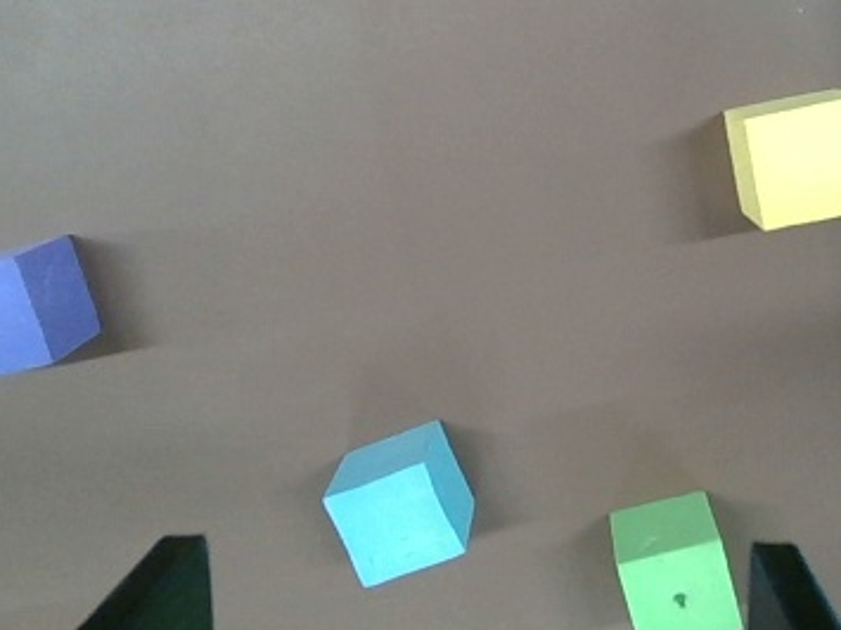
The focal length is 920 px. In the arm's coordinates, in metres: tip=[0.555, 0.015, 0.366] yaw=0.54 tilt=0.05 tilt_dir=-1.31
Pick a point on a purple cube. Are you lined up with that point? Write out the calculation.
Purple cube: at (3, 313)
Spot straight below the gripper: (532, 225)
Gap right in the picture ≈ -0.279 m
Gap up in the picture ≈ -0.036 m
Picture right, in the arm's axes = (cos(yaw), sin(yaw)) = (cos(0.54), sin(0.54)) = (0.858, 0.514)
Picture up, in the arm's axes = (-sin(yaw), cos(yaw)) = (-0.514, 0.858)
Move = gap right × picture right + gap up × picture up = -0.279 × (0.858, 0.514) + (-0.036) × (-0.514, 0.858) = (-0.221, -0.174) m
New position = tip + move = (0.555, 0.015) + (-0.221, -0.174) = (0.334, -0.159) m
Distance to move = √((-0.221)² + (-0.174)²) = 0.281 m
Lined up (within 0.02 m)? 0.281 ≥ 0.02, so no
